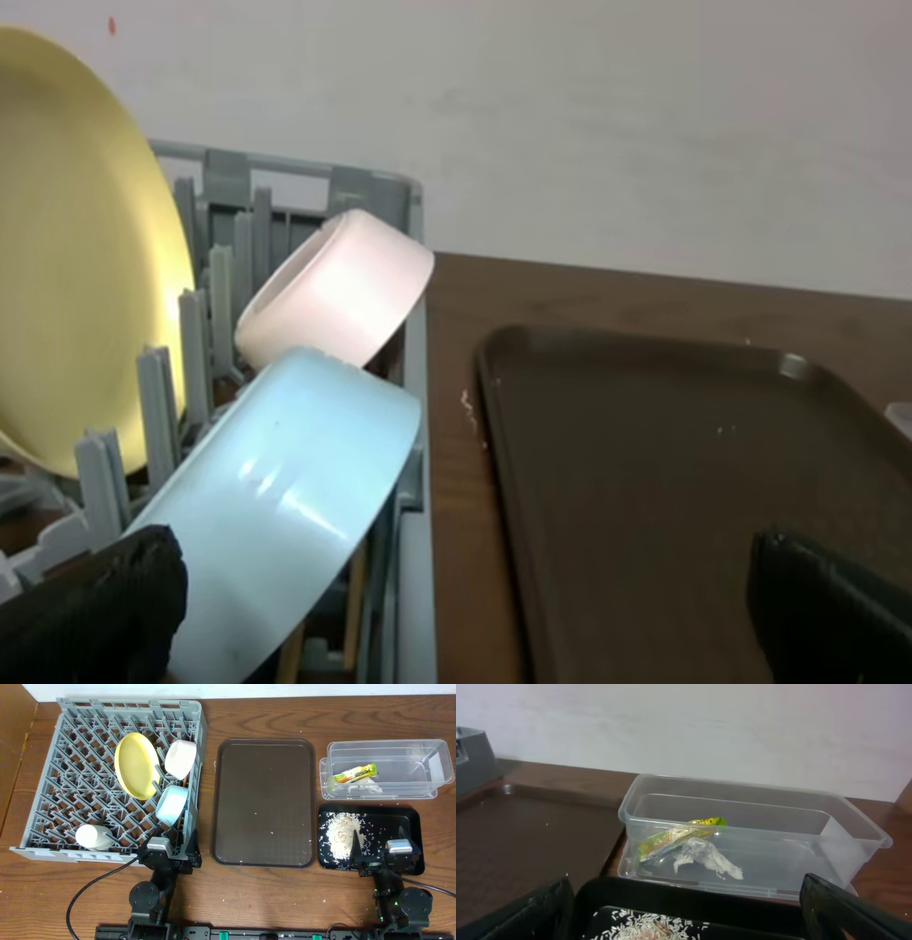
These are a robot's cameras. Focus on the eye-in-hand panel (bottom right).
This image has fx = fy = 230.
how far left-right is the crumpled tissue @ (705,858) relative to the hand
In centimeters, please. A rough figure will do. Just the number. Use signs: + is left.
-3
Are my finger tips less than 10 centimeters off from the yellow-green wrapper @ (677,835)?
no
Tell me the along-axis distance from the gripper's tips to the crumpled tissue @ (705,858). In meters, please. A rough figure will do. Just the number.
0.17
